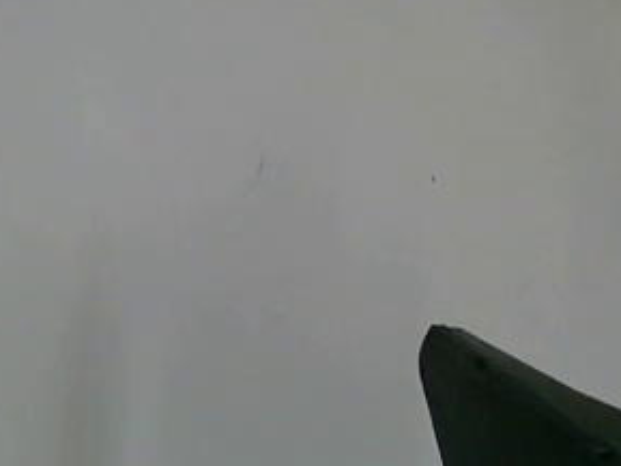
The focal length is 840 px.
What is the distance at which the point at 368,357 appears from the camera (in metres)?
0.411

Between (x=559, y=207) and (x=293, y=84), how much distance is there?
0.159 metres

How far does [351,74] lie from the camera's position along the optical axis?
473mm

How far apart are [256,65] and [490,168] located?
0.139 meters

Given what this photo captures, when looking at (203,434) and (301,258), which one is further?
(301,258)

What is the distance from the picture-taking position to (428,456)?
15.78 inches

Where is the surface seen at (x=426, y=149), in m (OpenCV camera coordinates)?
(0.061, -0.045, 0.468)

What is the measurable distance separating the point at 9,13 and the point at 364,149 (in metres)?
0.202

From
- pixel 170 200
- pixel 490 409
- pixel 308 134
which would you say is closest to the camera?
pixel 490 409

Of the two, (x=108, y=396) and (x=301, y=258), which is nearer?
(x=108, y=396)

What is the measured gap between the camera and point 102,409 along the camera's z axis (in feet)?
1.198

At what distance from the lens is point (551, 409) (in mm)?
107

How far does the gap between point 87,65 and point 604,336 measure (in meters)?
0.303

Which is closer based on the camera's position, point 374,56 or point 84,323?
point 84,323

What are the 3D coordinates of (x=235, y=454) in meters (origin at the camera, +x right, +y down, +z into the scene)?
(-0.034, 0.099, 0.375)

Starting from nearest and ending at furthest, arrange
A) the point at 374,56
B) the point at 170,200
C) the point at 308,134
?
the point at 170,200 < the point at 308,134 < the point at 374,56

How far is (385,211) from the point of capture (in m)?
0.445

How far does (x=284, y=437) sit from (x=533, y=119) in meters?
0.237

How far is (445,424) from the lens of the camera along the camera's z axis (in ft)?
0.475

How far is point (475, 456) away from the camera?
12.9cm

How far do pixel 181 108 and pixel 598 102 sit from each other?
0.808ft

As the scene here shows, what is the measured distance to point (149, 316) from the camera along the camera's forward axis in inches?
15.26

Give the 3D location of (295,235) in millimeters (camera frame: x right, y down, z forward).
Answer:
(-9, 1, 425)
